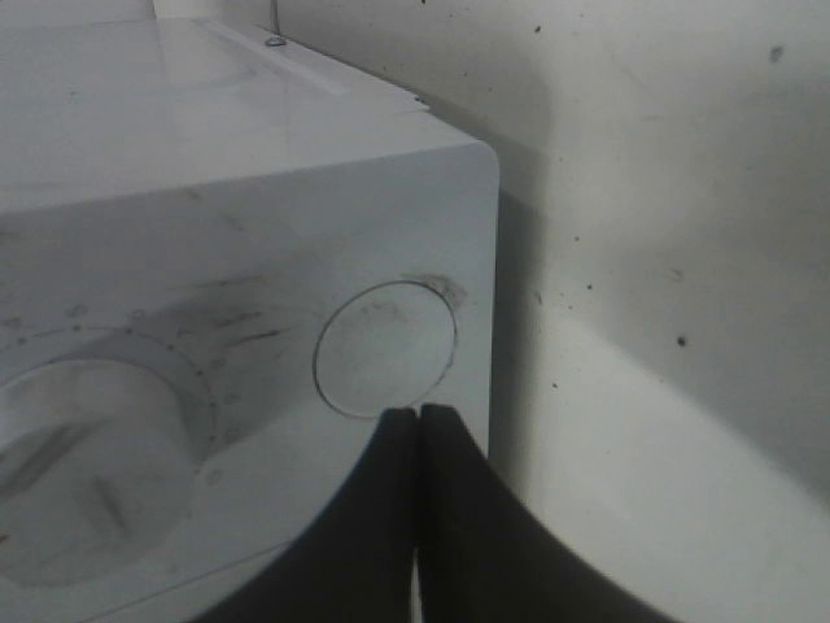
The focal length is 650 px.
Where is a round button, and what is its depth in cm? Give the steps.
Location: (387, 343)
Edges: (313, 372), (457, 324)
Span in pixels = √((457 − 313)² + (372 − 324)²) = 152 px
True span ≈ 3.6 cm
Distance from the camera = focal length × true span ÷ span in pixels = 650 × 3.6 ÷ 152 = 15.4 cm
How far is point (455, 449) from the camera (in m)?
0.098
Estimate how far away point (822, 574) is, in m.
0.110
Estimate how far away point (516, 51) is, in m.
0.158
